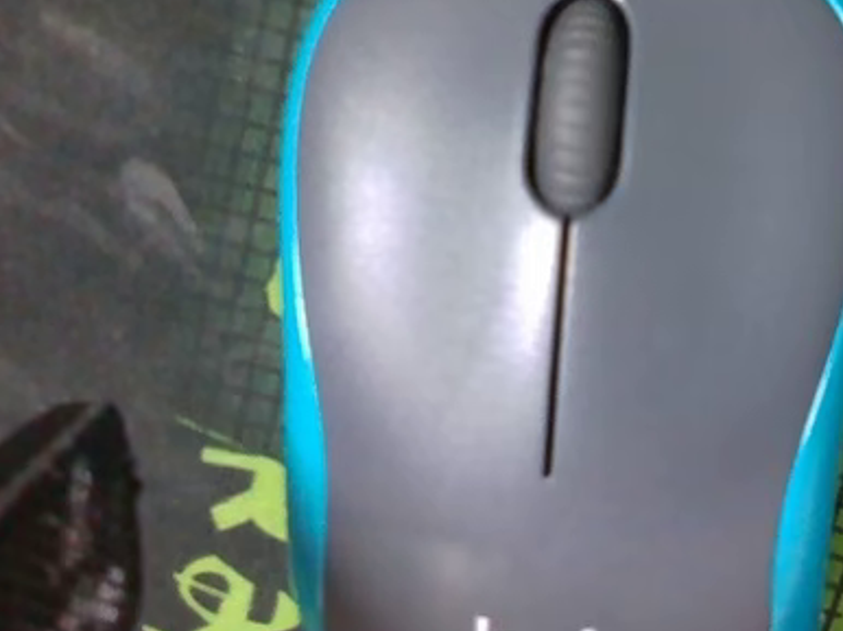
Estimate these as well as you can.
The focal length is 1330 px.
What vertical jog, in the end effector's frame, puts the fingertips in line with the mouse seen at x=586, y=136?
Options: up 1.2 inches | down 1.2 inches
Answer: up 1.2 inches
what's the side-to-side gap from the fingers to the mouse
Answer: left 0.1 inches
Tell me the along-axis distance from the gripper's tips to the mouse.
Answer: 0.2 inches
